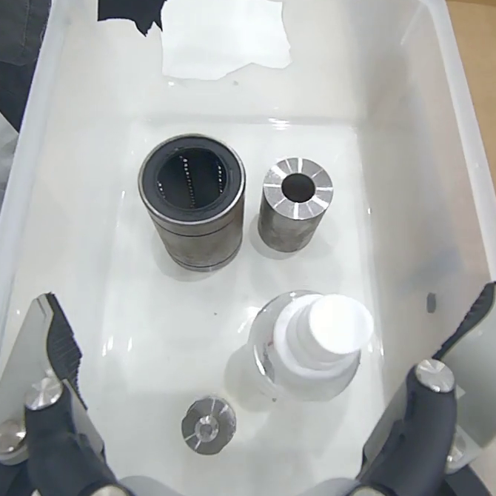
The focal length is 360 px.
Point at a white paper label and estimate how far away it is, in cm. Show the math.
Location: (222, 36)
Opposite edges: (161, 36), (286, 36)
Apparent size = 286 - 161 = 125 px
True size ≈ 7.2 cm
Depth = focal length · true size / apparent size = 360 · 7.2 / 125 = 20.7 cm
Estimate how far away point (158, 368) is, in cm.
21.0
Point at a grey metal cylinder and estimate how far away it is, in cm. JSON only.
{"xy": [297, 202], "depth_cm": 20.3}
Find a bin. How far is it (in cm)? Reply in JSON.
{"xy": [460, 109], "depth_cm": 15.4}
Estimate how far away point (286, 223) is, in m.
0.193
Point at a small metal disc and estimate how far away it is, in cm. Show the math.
Location: (206, 428)
Opposite edges: (188, 445), (229, 405)
Apparent size = √((229 - 188)² + (445 - 405)²) = 57 px
True size ≈ 2.4 cm
Depth = focal length · true size / apparent size = 360 · 2.4 / 57 = 15.2 cm
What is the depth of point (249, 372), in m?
0.211
